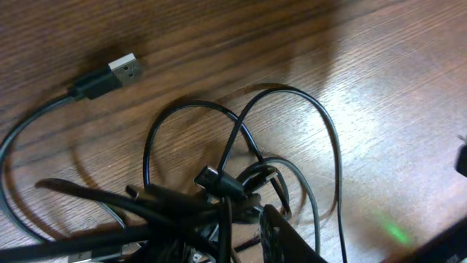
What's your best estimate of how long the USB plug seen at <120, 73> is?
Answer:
It measures roughly 3.4 cm.
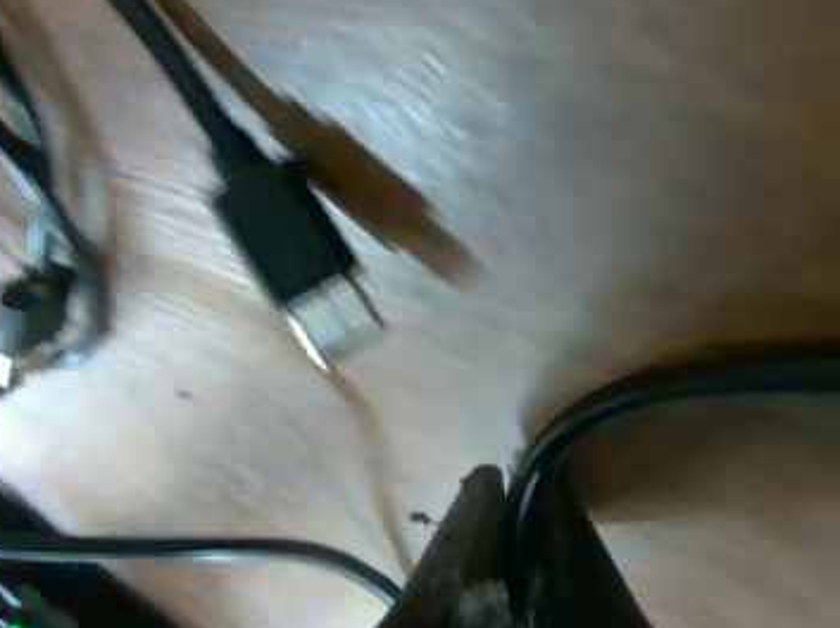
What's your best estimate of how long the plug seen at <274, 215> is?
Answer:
It measures roughly 2.6 cm.
